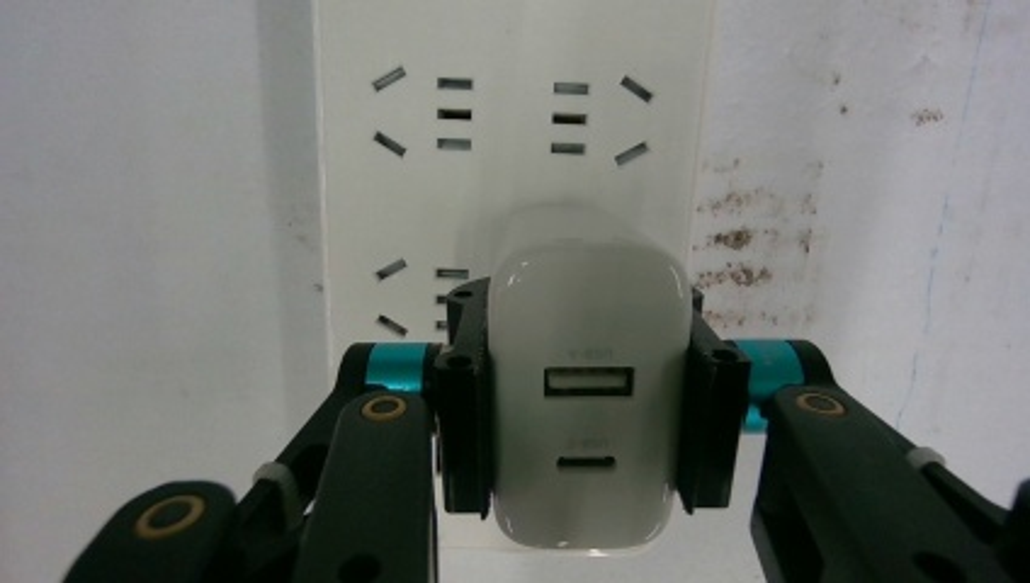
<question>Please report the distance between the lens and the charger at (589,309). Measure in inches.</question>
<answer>Seen from the camera, the charger at (589,309) lies at a depth of 3.1 in.</answer>
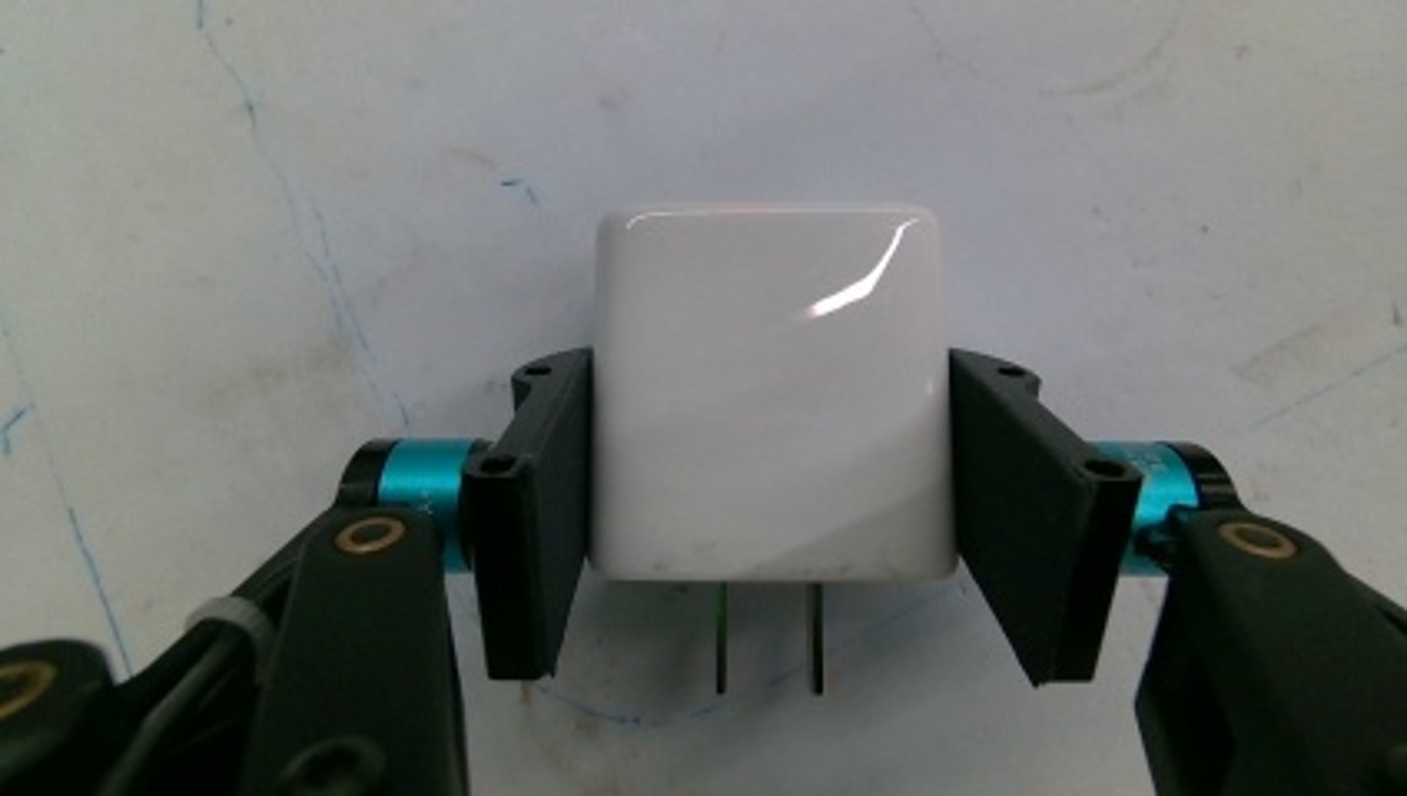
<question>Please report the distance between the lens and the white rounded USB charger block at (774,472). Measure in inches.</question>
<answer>Seen from the camera, the white rounded USB charger block at (774,472) lies at a depth of 3.2 in.</answer>
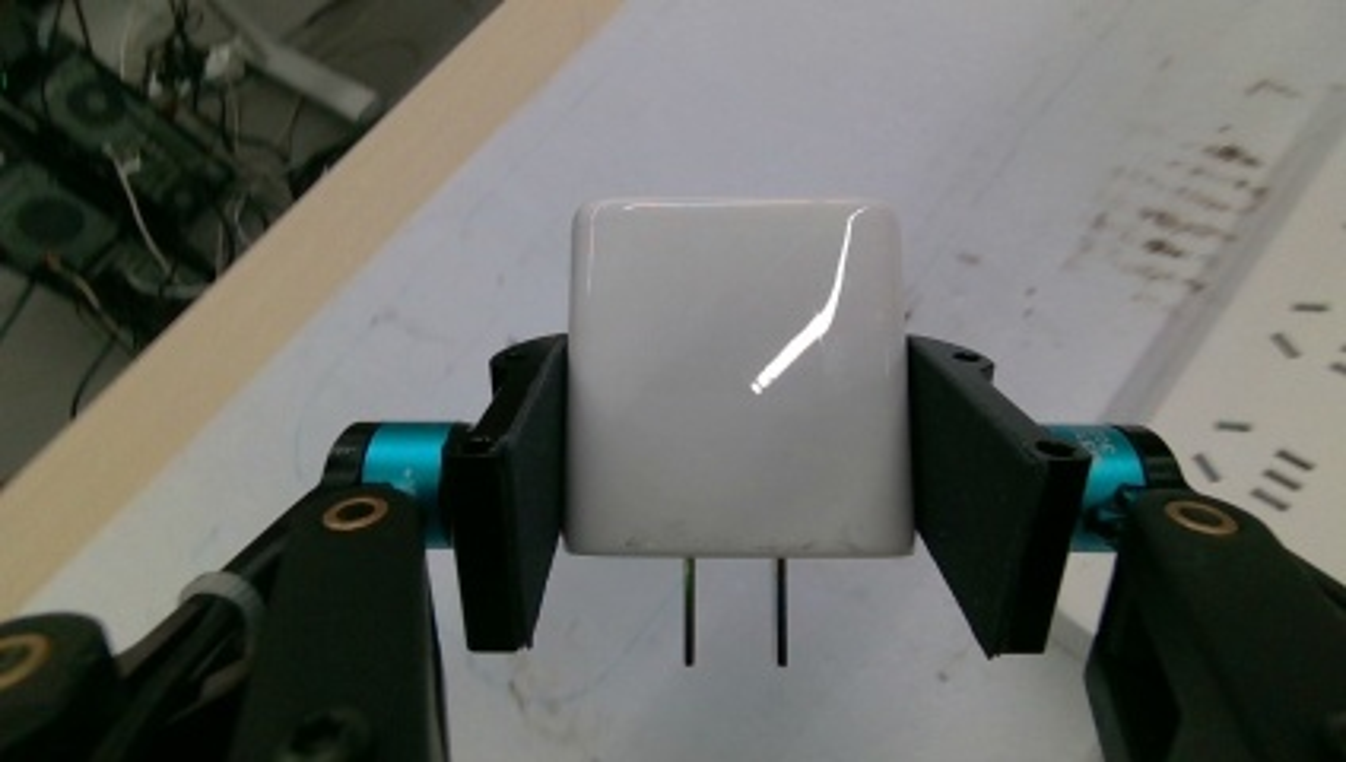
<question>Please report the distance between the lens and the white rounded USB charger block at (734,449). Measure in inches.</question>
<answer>Seen from the camera, the white rounded USB charger block at (734,449) lies at a depth of 3.5 in.</answer>
